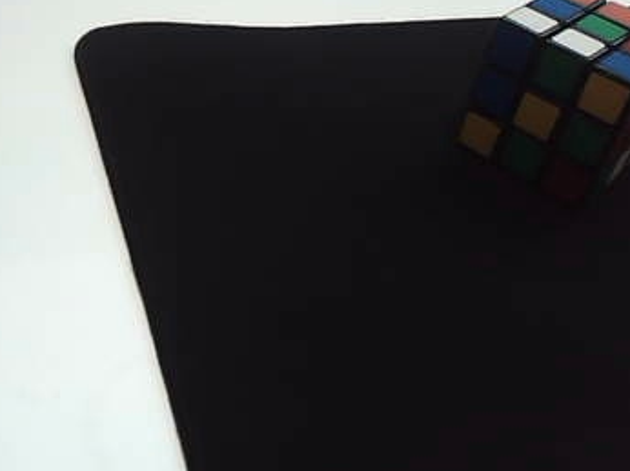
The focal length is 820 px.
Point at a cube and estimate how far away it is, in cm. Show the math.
Pixel: (581, 75)
Edges: (524, 178), (615, 2)
Size in pixels = sqrt((615 - 524)**2 + (178 - 2)**2) = 198 px
Physical size ~ 7.7 cm
Depth = focal length * physical size / size in pixels = 820 * 7.7 / 198 = 31.9 cm
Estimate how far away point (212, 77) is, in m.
0.36
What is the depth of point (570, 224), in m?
0.31
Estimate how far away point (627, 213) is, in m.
0.32
